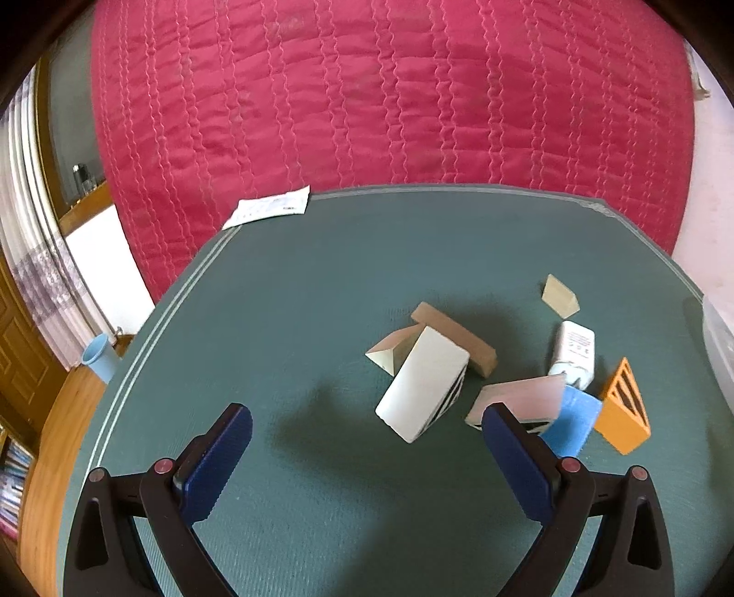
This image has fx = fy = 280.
The estimated depth of the white adapter at (575, 352) from the camera is 0.148 meters.
Measured from the camera, the green table mat at (297, 299) sits behind the small wooden wedge at (559, 296) by 0.054 meters.
The front-to-back separation from the blue block at (571, 420) back to the spot at pixel (532, 279) is 0.119 meters.
The range from the camera to the red quilted bed at (390, 92) is 0.381 meters.
Relative to the camera, the paper slip at (270, 207) sits at a depth of 0.433 meters.
The estimated depth of the spot at pixel (242, 385) from the camera is 0.183 meters.
